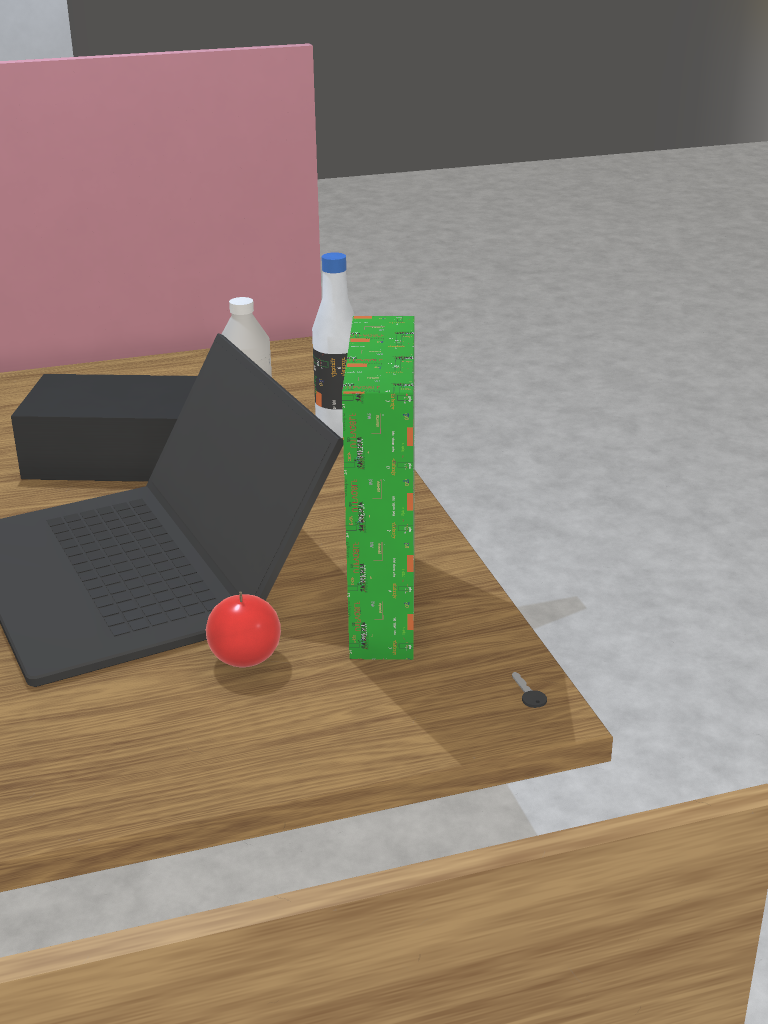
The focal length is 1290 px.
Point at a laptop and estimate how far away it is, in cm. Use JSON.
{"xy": [168, 530], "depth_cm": 142.6}
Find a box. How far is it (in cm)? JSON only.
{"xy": [380, 486], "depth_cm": 113.5}
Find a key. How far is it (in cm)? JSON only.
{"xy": [530, 694], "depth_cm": 116.7}
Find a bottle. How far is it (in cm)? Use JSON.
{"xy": [331, 341], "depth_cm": 160.1}
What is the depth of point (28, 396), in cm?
157.8
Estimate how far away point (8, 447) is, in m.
1.649
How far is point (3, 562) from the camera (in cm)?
136.8
